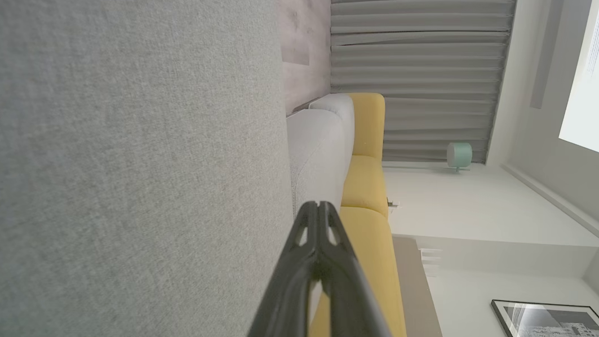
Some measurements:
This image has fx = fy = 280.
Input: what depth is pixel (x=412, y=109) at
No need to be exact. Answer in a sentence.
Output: It's roughly 3.5 m from the lens.
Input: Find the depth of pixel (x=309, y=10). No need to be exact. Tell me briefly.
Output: 2.2 m from the camera.
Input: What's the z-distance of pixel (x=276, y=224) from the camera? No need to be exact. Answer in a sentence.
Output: That's 0.4 m.
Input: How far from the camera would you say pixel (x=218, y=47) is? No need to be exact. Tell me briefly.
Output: Around 0.2 m.
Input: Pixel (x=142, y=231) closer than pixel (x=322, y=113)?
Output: Yes.
